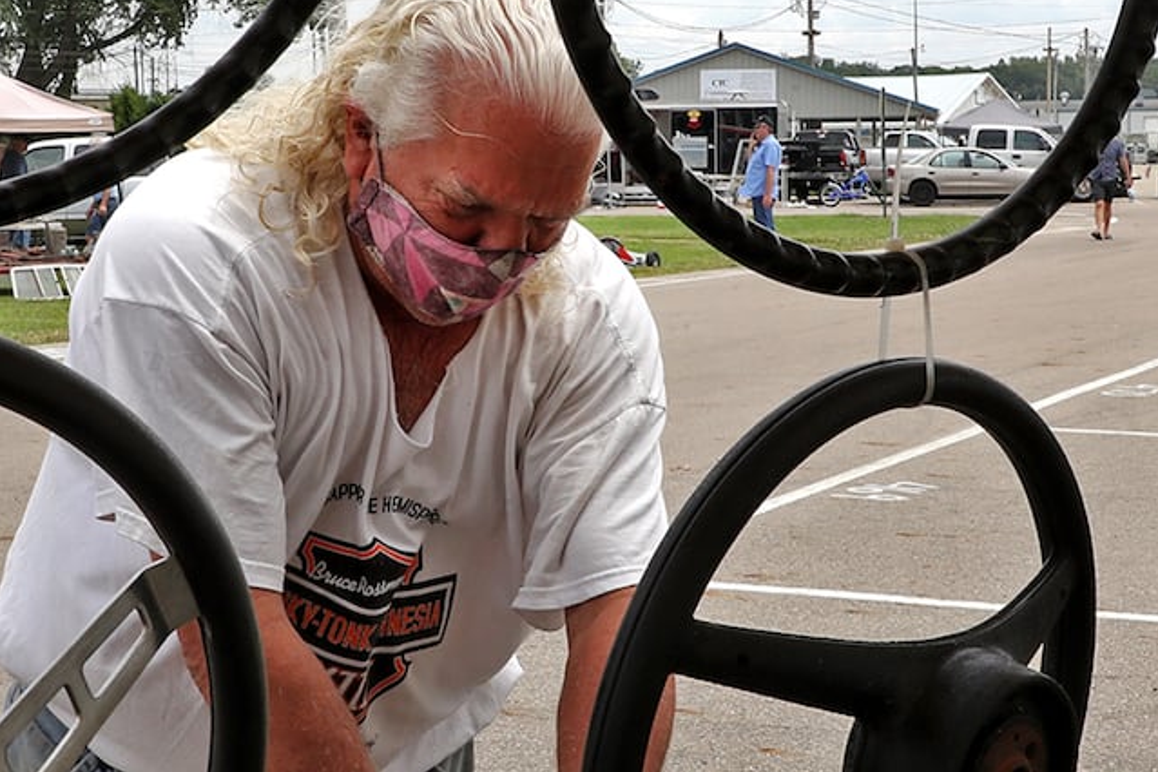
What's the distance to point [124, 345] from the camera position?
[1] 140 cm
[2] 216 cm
[2] 216 cm
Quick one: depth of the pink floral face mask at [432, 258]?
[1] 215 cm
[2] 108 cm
[1] 215 cm
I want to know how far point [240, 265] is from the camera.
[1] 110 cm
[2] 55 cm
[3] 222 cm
[3] 222 cm
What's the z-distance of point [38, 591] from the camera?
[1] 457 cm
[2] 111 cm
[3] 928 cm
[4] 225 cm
[4] 225 cm
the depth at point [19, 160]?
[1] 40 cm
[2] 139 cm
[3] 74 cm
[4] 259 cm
[2] 139 cm
